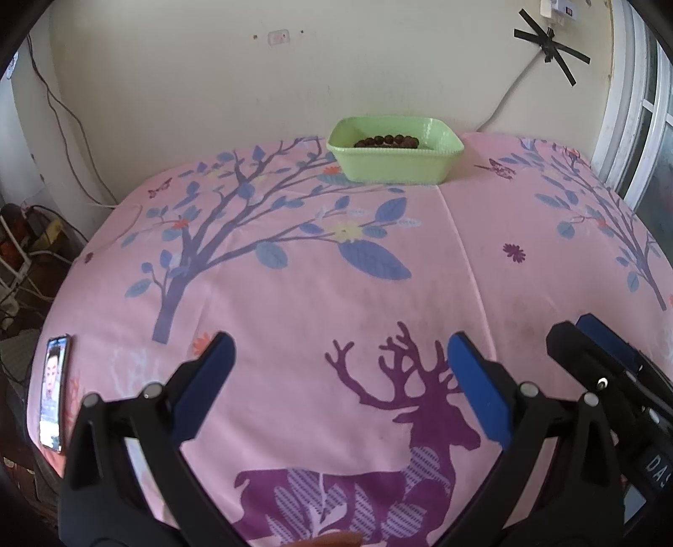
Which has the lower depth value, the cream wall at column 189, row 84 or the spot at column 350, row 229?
spot at column 350, row 229

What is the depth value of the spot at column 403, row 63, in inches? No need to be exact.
13

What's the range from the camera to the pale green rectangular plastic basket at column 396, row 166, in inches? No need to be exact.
11

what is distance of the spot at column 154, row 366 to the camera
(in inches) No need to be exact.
7

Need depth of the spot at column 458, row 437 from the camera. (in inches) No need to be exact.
5

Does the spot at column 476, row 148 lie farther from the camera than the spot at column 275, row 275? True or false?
True.

